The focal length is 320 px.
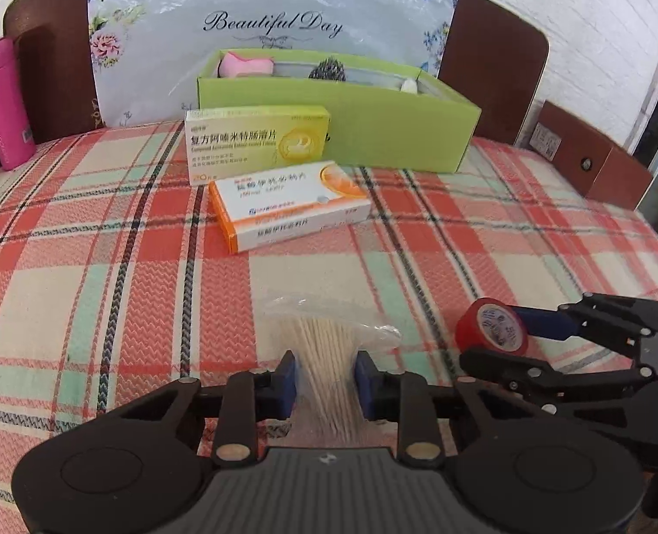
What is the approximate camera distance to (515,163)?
42.8 centimetres

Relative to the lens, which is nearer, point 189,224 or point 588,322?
point 588,322

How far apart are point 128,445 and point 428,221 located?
279 mm

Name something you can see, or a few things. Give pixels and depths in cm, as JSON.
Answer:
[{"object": "checked desk", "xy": [115, 255], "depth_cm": 20.1}, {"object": "green organizer box", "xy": [375, 125], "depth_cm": 28.9}]

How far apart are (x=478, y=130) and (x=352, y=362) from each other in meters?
0.511

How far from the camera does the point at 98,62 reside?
275 millimetres

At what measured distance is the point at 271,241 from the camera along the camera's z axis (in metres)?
0.229

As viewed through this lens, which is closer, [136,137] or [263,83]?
[263,83]

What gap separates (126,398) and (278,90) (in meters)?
0.254

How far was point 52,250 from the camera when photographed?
0.626 feet

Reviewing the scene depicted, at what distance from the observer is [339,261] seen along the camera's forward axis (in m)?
0.231

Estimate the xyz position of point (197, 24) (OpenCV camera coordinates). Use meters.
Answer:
(-0.160, -0.301, 0.290)

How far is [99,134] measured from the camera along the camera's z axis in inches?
12.85

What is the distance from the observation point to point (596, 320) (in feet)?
0.496

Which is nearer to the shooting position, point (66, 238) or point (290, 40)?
point (66, 238)

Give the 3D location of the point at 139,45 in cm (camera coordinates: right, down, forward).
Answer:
(-23.7, -28.4, 28.3)

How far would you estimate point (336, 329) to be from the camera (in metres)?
0.161

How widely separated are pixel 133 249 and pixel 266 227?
103mm
